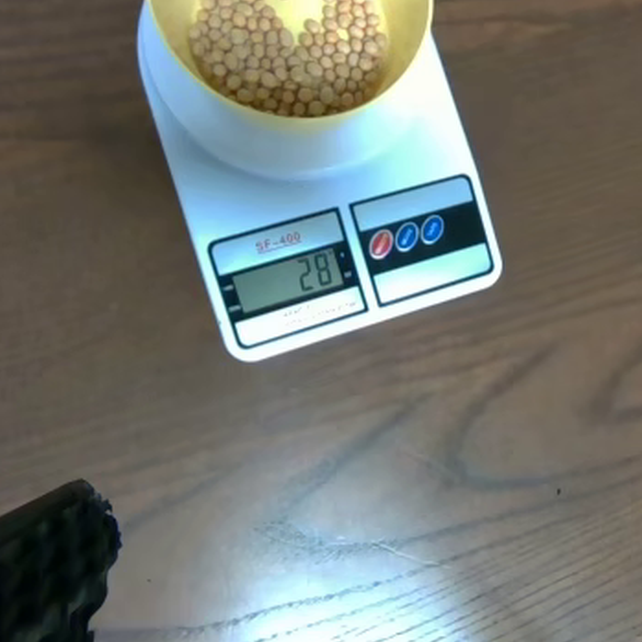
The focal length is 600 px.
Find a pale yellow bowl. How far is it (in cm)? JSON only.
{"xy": [177, 10], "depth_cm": 26.0}
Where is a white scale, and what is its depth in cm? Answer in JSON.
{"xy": [332, 252], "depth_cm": 30.6}
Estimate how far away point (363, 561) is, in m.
0.313
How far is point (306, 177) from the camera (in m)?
0.296
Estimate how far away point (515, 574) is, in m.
0.329
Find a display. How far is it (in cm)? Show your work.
Location: (271, 286)
Opposite edges: (239, 295), (337, 266)
Size in pixels = sqrt((337 - 239)**2 + (295 - 266)**2) = 102 px
True size ~ 5.1 cm
Distance from the camera = focal length * true size / size in pixels = 600 * 5.1 / 102 = 30.0 cm
